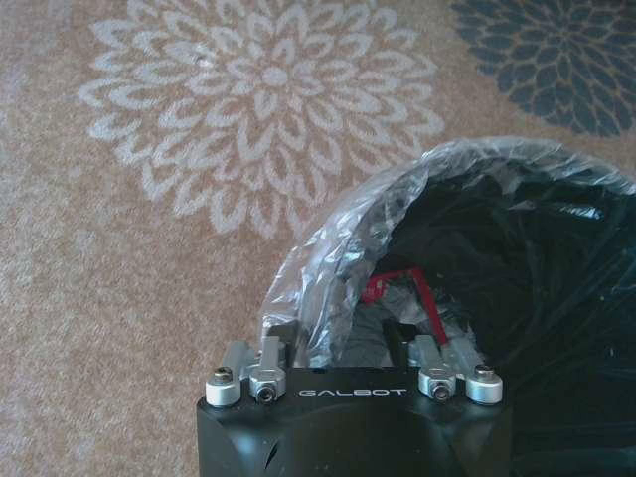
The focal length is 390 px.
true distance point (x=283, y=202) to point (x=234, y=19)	27cm.
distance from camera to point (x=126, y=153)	44cm.
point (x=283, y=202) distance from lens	45cm.
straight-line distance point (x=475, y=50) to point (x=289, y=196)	37cm.
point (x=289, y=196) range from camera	45cm.
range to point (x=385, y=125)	50cm.
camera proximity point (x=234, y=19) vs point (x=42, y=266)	Point (x=42, y=266).
